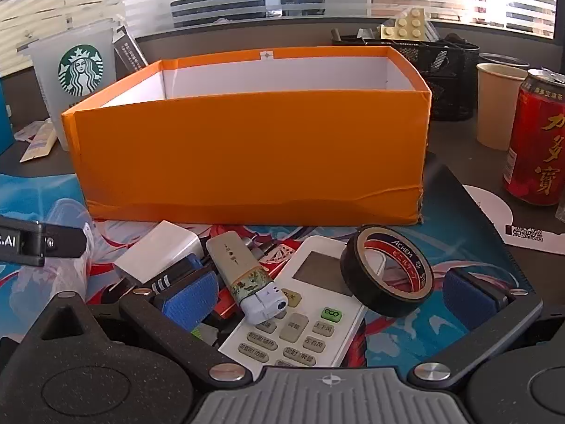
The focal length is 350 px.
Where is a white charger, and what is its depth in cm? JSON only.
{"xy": [159, 251], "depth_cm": 20.3}
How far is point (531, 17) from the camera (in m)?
0.47
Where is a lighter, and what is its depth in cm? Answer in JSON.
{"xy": [247, 275], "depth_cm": 18.1}
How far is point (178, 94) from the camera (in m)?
0.40
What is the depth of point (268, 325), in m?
0.16
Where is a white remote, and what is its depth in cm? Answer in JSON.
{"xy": [304, 298], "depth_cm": 17.8}
